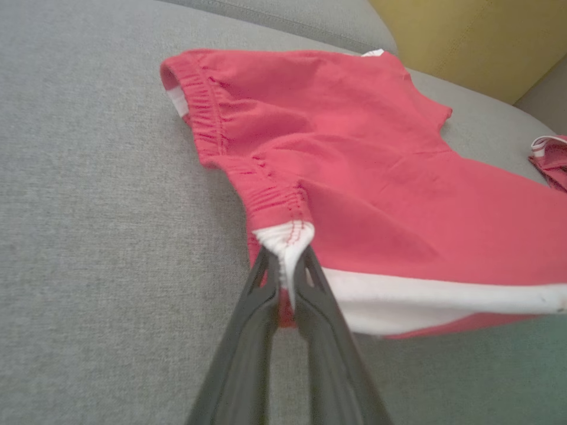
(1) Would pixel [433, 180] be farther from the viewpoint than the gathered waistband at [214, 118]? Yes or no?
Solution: Yes.
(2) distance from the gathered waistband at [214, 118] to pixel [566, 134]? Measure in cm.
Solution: Around 83.3cm.
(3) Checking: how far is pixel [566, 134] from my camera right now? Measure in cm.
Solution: Around 63.3cm.
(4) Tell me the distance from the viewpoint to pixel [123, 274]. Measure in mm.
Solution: Around 144mm.
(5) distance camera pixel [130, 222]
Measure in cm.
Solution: Around 15.8cm.
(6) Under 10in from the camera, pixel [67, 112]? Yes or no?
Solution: Yes.
